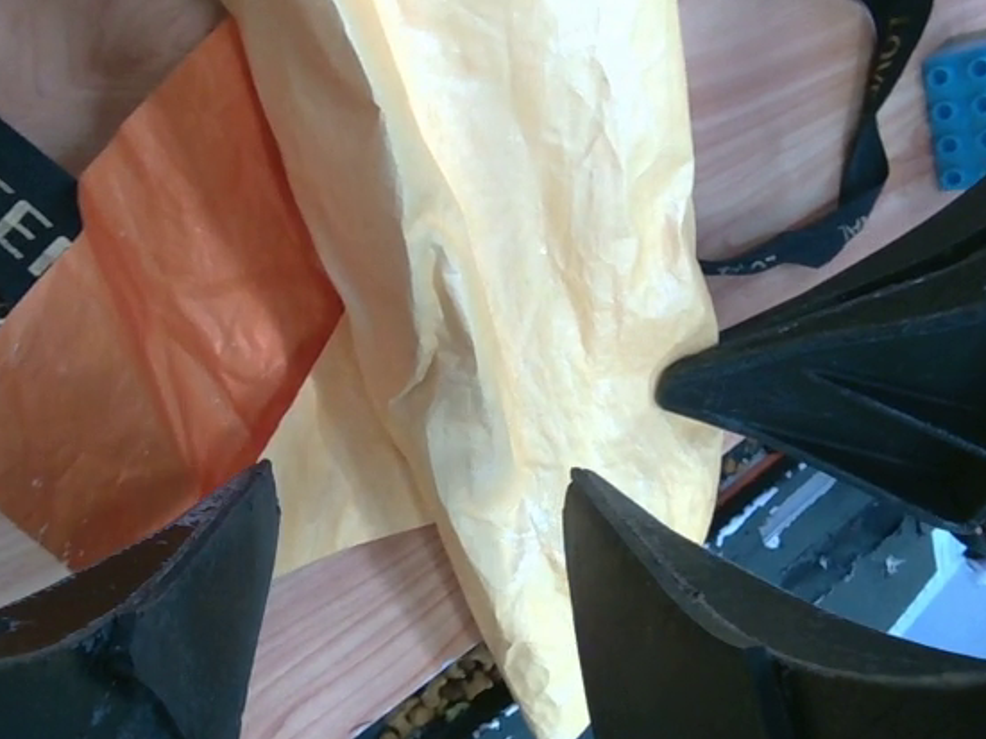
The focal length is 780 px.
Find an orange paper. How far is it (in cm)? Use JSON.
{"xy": [126, 390], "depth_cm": 14.2}
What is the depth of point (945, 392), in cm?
17.9
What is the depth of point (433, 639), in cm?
21.7
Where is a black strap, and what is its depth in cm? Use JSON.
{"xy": [895, 9], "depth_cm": 30.7}
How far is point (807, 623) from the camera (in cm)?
8.0
